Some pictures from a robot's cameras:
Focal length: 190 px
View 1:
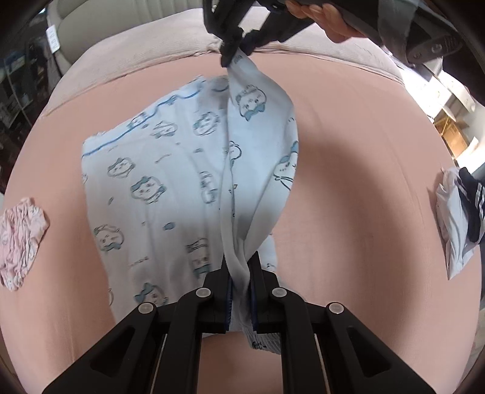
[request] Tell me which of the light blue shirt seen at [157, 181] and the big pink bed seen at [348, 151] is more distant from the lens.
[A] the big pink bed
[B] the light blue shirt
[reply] A
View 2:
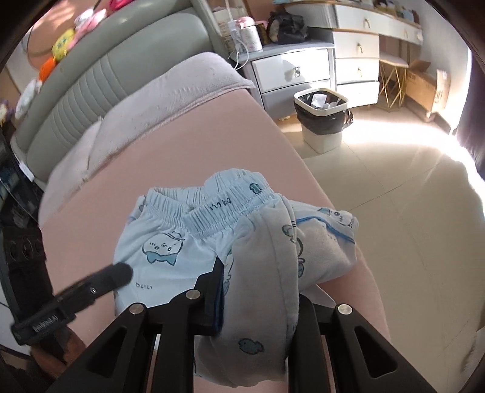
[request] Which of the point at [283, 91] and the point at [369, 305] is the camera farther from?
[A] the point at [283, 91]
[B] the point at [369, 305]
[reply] A
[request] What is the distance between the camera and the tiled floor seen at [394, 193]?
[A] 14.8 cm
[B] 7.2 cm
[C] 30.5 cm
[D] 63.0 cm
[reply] D
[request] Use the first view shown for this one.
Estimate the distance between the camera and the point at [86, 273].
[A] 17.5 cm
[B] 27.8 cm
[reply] A
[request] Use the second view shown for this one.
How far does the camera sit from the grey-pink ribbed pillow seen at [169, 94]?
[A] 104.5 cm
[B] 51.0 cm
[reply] B
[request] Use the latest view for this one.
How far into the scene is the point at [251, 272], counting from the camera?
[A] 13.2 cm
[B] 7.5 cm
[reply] B
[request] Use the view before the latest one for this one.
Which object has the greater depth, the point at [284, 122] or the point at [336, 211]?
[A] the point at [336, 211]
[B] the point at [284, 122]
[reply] A
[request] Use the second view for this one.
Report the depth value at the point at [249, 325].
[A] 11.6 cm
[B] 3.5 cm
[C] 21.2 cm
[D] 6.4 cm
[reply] D
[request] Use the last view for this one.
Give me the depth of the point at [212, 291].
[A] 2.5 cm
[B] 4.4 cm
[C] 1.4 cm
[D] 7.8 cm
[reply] D
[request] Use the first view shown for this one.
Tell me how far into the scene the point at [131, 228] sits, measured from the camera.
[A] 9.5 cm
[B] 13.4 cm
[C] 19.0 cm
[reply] C
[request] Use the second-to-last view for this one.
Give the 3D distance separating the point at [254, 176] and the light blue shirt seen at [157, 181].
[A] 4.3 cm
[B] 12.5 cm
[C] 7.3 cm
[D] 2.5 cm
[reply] B
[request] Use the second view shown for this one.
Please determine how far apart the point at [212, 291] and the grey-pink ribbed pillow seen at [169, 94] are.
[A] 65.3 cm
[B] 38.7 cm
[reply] A
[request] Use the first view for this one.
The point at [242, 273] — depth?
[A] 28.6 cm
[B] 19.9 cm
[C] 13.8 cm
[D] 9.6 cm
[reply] D
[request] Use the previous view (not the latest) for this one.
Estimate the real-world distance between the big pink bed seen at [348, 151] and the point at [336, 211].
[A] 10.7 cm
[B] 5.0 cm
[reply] A
